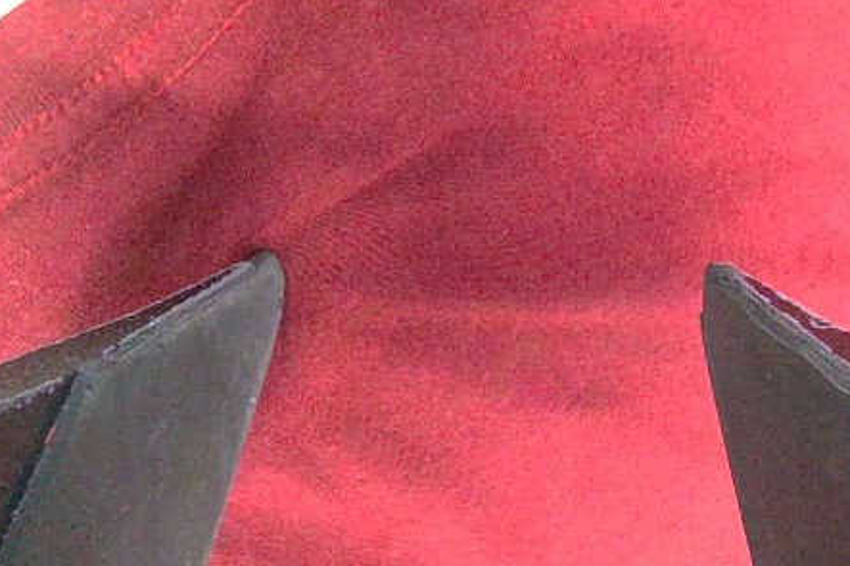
If one arm comes in from the left edge of the photo and another from the right, which arm is farther from the cloth at 670,10, left or right?
Answer:
Left
In photo terms, if a rope tied to the cloth at 670,10 is pulled leftwards, does the cloth at 670,10 move toward the centre or away from the centre?
Answer:
Toward the centre
